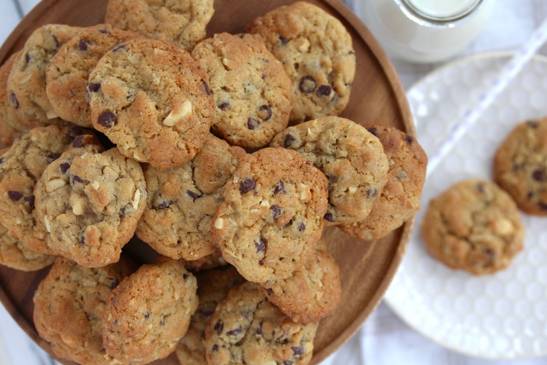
How far is the oatmeal chocolate chip cookie located at (271, 214) from me, looking through this camera?
365 mm
If I'm looking through this camera, how far away is pixel (148, 91)?
365 mm
Say the depth of pixel (96, 221).
363 mm
